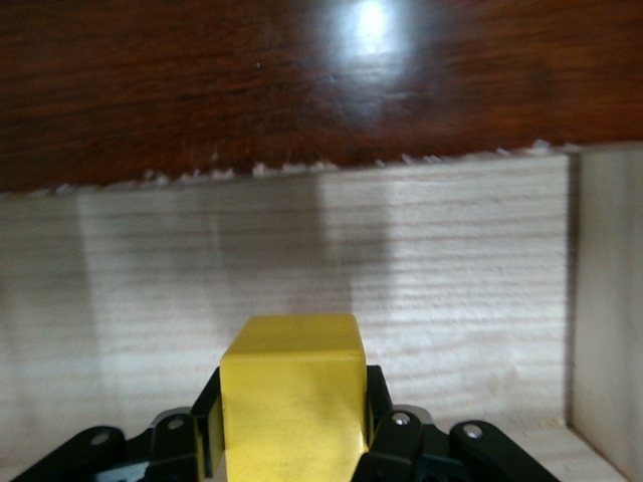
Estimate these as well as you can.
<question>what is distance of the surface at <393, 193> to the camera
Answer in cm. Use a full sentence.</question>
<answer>From the viewpoint of this photo, the surface at <393, 193> is 18.7 centimeters away.</answer>
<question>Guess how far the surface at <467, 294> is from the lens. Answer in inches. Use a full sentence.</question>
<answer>From where the picture was taken, the surface at <467, 294> is about 7.6 inches away.</answer>
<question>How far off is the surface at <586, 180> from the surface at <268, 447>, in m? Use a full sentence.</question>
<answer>The actual distance between the surface at <268, 447> and the surface at <586, 180> is close to 0.183 meters.</answer>
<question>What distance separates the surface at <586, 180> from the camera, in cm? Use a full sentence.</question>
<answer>The surface at <586, 180> has a depth from the camera of 18.3 centimeters.</answer>
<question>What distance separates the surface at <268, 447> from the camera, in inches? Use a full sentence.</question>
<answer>Measured from the camera, the surface at <268, 447> is 5.3 inches away.</answer>
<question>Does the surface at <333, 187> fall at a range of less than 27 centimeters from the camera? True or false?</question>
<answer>True.</answer>
